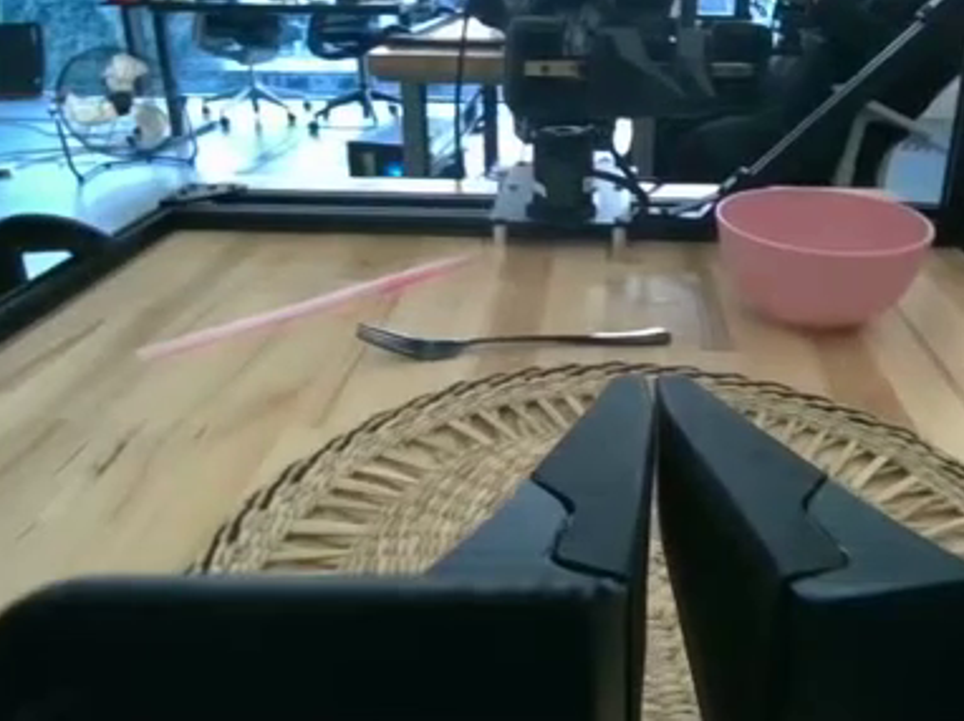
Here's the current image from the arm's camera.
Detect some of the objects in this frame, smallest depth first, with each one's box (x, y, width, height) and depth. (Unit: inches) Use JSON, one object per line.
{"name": "pink bowl", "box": [717, 187, 217, 141], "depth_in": 21.0}
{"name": "metal fork", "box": [356, 325, 315, 35], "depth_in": 21.3}
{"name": "black office chair", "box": [305, 15, 96, 109], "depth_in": 144.9}
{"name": "black fan", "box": [53, 45, 119, 114], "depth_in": 147.2}
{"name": "black office chair", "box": [194, 13, 104, 118], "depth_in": 150.0}

